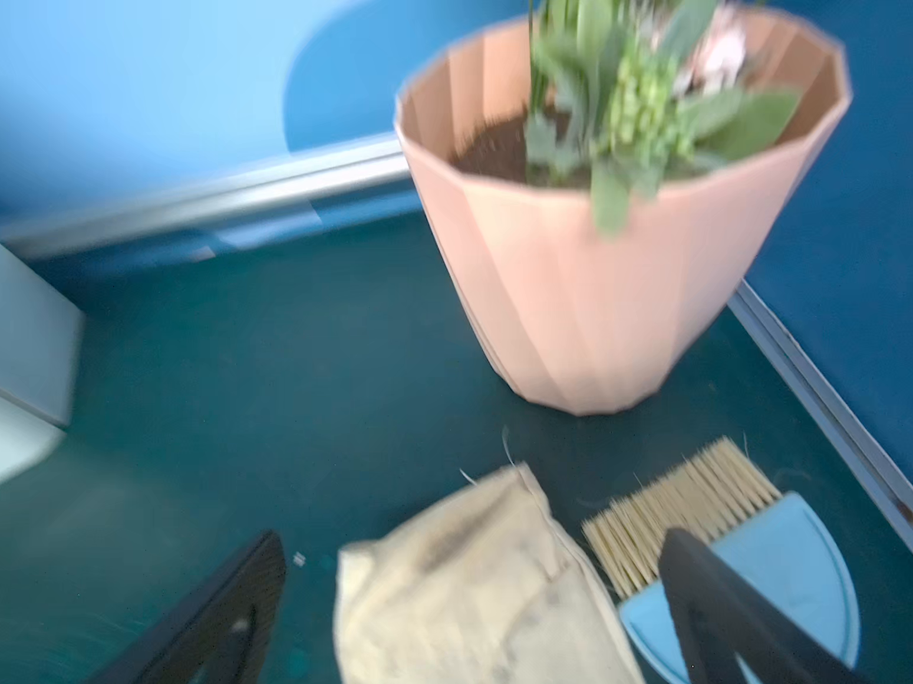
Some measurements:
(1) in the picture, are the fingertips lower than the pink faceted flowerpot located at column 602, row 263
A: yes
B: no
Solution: A: yes
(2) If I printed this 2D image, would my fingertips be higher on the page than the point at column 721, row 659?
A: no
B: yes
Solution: B: yes
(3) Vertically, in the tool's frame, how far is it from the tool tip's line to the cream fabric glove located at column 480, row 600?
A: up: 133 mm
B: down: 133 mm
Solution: B: down: 133 mm
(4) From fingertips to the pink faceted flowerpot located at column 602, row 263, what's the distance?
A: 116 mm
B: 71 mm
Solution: A: 116 mm
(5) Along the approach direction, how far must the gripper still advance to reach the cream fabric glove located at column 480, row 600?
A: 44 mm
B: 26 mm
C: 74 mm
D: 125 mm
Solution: C: 74 mm
